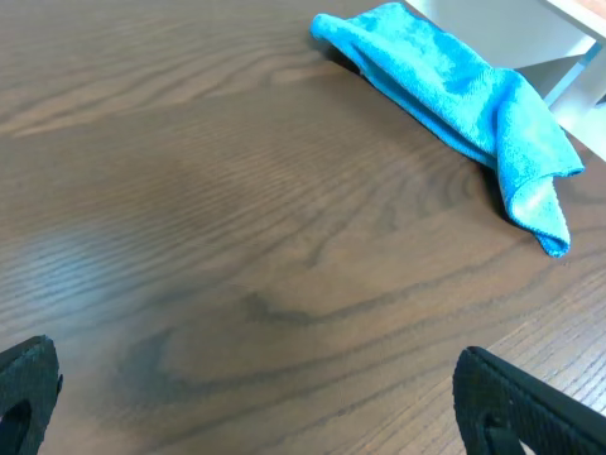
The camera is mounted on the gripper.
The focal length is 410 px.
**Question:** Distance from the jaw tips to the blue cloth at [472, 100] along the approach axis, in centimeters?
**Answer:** Close to 31.2 centimeters.

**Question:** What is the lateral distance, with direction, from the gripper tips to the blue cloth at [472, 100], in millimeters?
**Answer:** About 196 millimeters right, I think.

